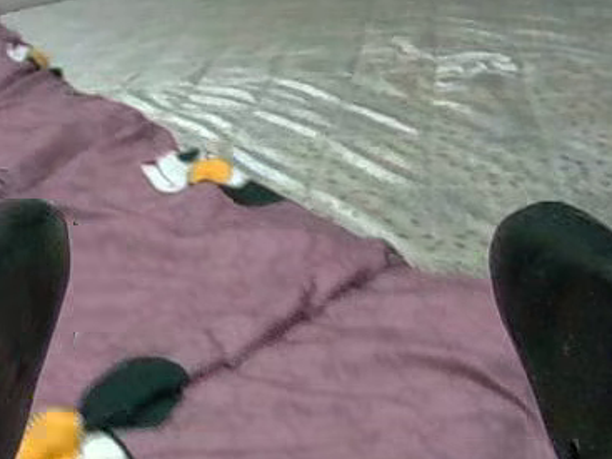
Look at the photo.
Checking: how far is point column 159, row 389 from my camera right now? Around 305 millimetres
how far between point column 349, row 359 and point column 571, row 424 Around 230 millimetres
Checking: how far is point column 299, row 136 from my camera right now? Around 626 millimetres
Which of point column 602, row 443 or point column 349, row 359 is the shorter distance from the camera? Point column 602, row 443
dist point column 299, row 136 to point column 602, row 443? Around 558 millimetres
